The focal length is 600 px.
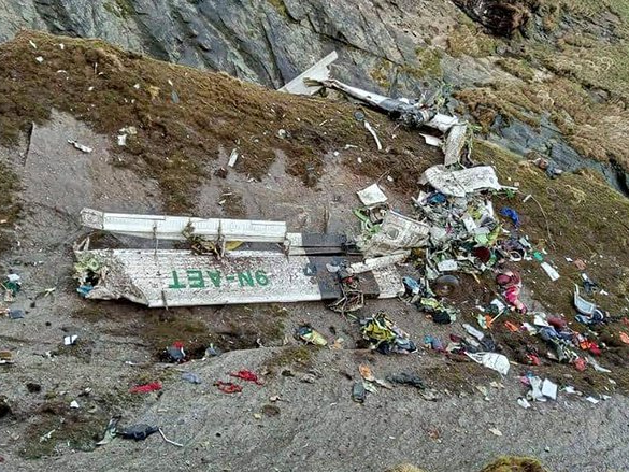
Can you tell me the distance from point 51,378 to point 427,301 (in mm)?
5868

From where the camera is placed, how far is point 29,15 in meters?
16.7

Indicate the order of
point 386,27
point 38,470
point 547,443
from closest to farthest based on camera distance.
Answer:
point 38,470
point 547,443
point 386,27

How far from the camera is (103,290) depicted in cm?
781

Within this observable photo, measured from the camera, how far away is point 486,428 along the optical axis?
7.73 meters

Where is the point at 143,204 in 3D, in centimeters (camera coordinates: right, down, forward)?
(-270, -49, 955)

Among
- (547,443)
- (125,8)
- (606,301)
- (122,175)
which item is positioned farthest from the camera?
(125,8)

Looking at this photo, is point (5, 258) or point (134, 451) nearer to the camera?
point (134, 451)

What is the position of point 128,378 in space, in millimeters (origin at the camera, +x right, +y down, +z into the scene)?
(-2096, 1612, 6822)

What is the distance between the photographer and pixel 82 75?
1043 centimetres

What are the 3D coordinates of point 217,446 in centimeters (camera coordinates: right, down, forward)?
(-99, 217, 620)

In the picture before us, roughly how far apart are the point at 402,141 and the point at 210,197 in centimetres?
485

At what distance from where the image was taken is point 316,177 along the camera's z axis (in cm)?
1142

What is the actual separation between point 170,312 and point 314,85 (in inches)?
338

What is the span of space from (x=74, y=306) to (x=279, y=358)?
8.79 ft

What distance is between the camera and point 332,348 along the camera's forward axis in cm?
856

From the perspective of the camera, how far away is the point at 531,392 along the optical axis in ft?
28.5

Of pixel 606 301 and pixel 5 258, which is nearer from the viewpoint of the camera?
pixel 5 258

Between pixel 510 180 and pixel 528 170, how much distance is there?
1.15 meters

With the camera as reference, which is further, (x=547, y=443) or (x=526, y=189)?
(x=526, y=189)

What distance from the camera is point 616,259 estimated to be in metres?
13.0

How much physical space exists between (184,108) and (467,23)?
20.3m

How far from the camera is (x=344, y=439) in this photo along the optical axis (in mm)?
6768
